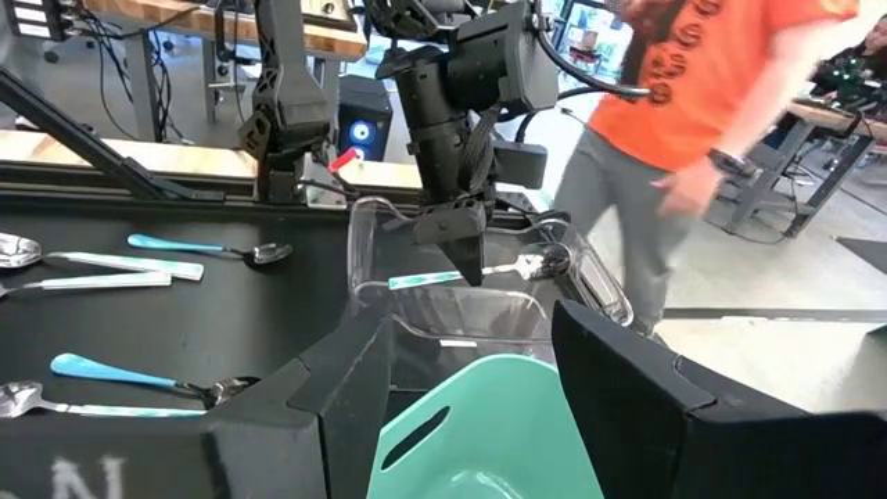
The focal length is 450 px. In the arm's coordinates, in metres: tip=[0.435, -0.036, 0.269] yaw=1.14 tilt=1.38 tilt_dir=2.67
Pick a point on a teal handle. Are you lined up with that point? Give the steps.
Teal handle: pixel (423, 282)
Going straight down, the gripper lands: below the picture
Gap right in the picture: about 0.017 m
Gap up in the picture: about 0.344 m
Picture right, in the arm's axes = (cos(yaw), sin(yaw)) = (cos(1.14), sin(1.14)) = (0.418, 0.909)
Picture up, in the arm's axes = (-sin(yaw), cos(yaw)) = (-0.909, 0.418)
Move = gap right * picture right + gap up * picture up = 0.017 * (0.418, 0.909) + 0.344 * (-0.909, 0.418) = (-0.306, 0.159) m
New position = tip + move = (0.435, -0.036) + (-0.306, 0.159) = (0.129, 0.123) m
Length of the move = sqrt((-0.306)^2 + 0.159^2) = 0.345 m
Lined up (within 0.02 m)? 0.345 >= 0.02, so no
